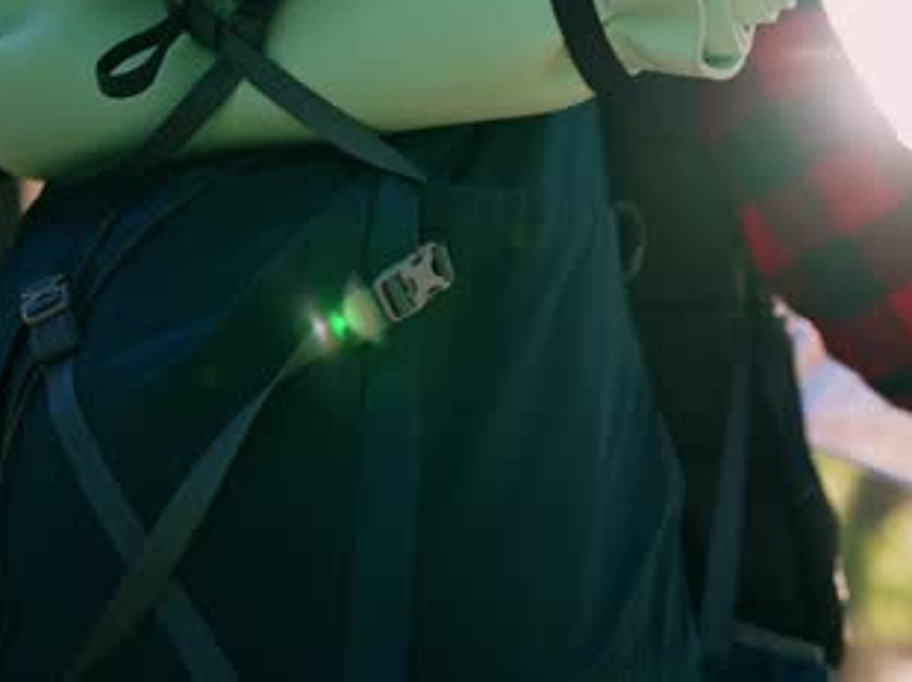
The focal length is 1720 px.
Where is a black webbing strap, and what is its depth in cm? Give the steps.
Pixel: (728, 518)
Endpoints: (713, 659), (748, 316)
Size in pixels = √((748 − 713)² + (659 − 316)²) = 345 px
True size ≈ 20.9 cm
Depth = focal length × true size / size in pixels = 1720 × 20.9 / 345 = 104.2 cm
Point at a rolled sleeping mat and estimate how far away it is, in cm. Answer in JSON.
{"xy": [339, 27], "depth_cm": 90.2}
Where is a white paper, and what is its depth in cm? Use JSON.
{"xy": [860, 418], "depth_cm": 123.4}
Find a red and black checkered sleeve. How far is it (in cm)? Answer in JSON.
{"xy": [869, 230], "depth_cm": 102.4}
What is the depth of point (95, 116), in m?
0.94
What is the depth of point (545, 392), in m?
0.90
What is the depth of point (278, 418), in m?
0.88
